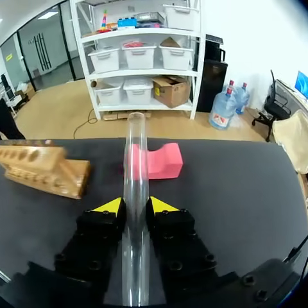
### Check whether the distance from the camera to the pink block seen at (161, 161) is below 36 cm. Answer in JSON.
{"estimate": true}

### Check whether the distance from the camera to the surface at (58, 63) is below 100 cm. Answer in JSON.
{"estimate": false}

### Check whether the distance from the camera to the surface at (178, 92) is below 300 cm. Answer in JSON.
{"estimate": true}

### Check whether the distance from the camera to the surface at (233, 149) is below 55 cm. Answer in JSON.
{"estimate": true}

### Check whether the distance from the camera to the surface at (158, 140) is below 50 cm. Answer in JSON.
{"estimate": true}

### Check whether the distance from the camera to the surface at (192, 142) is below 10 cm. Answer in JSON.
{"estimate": false}

